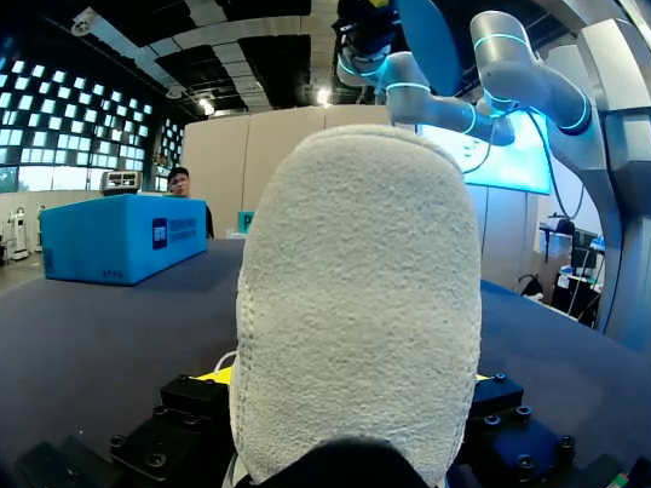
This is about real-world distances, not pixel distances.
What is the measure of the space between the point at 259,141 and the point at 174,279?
2231 mm

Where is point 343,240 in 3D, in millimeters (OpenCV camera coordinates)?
(4, -1, 57)

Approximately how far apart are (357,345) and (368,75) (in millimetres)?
573

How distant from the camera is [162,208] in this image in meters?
0.413

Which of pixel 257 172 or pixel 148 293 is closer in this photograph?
pixel 148 293

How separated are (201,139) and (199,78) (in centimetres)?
329.0

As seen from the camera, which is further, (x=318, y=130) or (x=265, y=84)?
(x=265, y=84)

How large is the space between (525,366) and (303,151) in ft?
0.751

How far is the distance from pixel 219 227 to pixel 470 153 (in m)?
2.358

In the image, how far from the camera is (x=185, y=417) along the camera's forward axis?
5.3cm

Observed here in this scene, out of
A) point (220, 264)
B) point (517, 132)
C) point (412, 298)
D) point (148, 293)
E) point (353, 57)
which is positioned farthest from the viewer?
point (517, 132)

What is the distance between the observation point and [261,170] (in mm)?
2333

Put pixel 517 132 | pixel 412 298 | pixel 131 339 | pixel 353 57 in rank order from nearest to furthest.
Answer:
pixel 412 298 → pixel 131 339 → pixel 353 57 → pixel 517 132

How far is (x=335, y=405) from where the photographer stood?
4.7 cm

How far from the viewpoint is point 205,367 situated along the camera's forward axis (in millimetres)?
157

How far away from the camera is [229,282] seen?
0.378m

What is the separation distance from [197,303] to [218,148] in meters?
2.518

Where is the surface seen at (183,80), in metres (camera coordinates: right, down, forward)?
(-3.073, -3.540, 4.009)

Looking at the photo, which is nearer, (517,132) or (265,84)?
(517,132)

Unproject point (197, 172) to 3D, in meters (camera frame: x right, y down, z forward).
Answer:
(-1.352, -0.773, 2.399)

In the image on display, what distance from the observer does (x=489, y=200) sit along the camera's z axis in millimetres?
2148

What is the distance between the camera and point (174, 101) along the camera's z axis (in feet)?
15.081

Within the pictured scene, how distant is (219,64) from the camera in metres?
3.846
